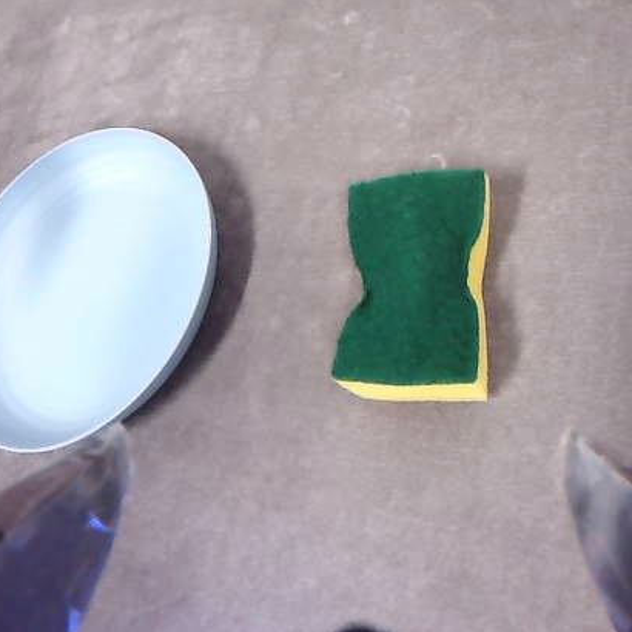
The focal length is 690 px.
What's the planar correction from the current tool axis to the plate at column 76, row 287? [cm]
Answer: Move 16.5 cm left and 6.6 cm down.
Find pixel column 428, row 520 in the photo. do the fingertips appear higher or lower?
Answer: The fingertips are higher in the photo.
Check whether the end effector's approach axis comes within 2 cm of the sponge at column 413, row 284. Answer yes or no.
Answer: No.
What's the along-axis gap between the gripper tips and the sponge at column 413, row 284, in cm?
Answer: About 17.0 cm, forward only.
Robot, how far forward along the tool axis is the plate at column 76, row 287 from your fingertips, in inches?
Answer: 11.3 in forward.
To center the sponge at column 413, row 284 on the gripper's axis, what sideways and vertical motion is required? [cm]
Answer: Go 2.9 cm right and 2.4 cm down.
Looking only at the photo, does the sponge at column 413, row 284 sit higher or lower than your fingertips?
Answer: The sponge at column 413, row 284 is higher in the photo.
